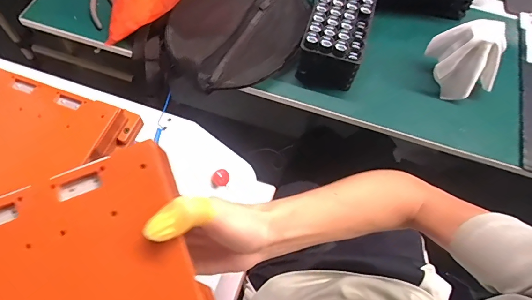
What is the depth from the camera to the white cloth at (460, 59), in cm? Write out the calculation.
Opposite edges: (424, 51), (504, 51)
Physical size across the line of sight ≈ 13.3 cm
Size in the image = 504 − 424 = 80 px
Focal length ≈ 360 px
Depth = focal length × physical size ÷ size in the image = 360 × 13.3 ÷ 80 = 59.9 cm
